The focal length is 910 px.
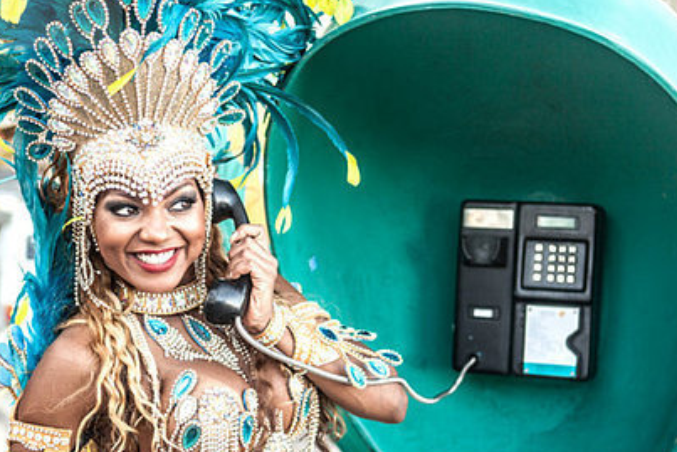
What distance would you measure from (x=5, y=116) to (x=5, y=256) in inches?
254

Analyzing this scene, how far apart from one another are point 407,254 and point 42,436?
1258 mm

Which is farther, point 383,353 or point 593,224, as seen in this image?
point 593,224

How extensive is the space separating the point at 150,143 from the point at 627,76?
111cm

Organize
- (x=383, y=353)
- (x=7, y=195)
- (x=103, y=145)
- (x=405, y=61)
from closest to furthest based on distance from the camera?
1. (x=103, y=145)
2. (x=383, y=353)
3. (x=405, y=61)
4. (x=7, y=195)

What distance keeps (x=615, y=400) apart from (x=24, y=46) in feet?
5.24

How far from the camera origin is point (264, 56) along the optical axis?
5.73 feet

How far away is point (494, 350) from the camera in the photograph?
2229mm

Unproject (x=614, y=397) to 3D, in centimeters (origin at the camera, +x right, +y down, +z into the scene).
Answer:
(69, 43, 225)

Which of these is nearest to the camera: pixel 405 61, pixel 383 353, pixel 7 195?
pixel 383 353

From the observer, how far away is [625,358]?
88.2 inches

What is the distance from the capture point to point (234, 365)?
1.50 meters

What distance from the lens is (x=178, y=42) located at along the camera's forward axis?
4.64 ft

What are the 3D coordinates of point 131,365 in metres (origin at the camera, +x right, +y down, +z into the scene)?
(-0.32, 0.21, 1.40)

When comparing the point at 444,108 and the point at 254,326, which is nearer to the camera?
the point at 254,326

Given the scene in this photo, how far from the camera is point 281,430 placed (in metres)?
1.54

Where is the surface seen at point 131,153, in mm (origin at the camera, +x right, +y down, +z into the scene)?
(-315, -110, 1412)

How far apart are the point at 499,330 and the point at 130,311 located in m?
1.05

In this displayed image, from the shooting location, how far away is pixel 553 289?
2183 millimetres

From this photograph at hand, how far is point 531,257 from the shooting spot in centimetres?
221

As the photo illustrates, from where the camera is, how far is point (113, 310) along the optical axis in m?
1.45

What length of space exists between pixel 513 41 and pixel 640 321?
0.76m

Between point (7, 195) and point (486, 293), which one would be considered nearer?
point (486, 293)
